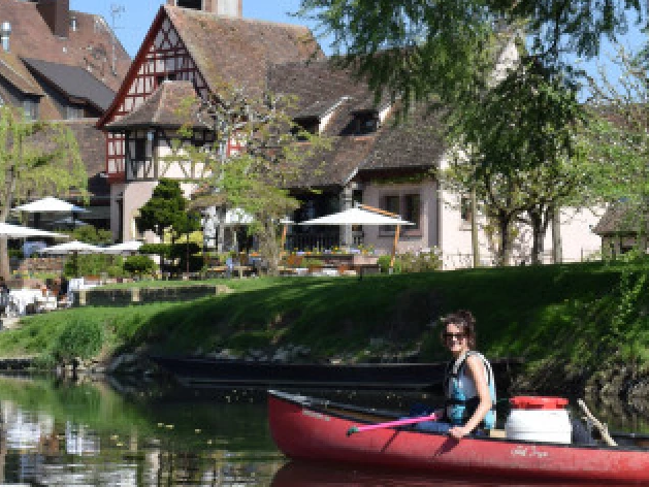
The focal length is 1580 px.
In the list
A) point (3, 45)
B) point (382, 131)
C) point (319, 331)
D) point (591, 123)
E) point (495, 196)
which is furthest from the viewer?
point (3, 45)

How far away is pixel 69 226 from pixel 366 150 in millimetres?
13899

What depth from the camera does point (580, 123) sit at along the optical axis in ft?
98.1

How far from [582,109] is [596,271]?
3.06 m

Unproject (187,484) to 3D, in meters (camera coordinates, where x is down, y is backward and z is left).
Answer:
(2.37, -15.76, 1.34)

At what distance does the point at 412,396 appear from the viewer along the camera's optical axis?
2800 cm

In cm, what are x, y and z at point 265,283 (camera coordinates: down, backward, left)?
(99, -3992, 147)

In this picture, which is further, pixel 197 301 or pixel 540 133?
pixel 197 301

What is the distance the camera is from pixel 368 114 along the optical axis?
187 ft

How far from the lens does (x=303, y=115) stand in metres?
58.1

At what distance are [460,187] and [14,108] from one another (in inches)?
950

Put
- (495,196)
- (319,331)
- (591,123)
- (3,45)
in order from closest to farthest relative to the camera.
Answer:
(591,123) → (319,331) → (495,196) → (3,45)

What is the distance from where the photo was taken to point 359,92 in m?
58.7

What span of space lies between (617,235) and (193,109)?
116 feet

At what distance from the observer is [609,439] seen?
50.5ft

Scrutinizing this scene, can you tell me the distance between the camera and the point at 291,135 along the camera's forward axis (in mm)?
52414

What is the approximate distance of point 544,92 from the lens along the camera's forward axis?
2838cm

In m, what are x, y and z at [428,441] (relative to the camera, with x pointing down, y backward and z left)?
(1.95, -15.63, -1.03)

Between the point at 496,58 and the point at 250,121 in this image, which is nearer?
the point at 496,58

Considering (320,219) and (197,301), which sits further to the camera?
(320,219)

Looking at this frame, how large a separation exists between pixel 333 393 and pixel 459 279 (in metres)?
4.59

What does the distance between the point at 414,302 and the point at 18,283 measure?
1974cm

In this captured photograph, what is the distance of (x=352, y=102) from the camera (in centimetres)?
5853
